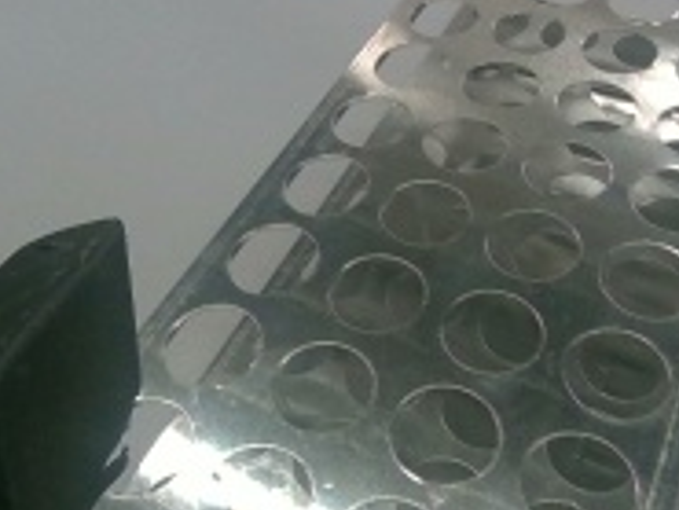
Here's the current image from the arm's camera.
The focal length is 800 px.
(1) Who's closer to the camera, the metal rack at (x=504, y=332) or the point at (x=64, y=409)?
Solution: the point at (x=64, y=409)
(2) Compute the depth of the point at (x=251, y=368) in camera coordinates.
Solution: 0.149 meters
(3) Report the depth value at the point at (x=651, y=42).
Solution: 0.200 meters
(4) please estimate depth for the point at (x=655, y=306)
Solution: 0.150 meters
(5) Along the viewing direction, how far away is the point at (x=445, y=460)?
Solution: 0.134 meters
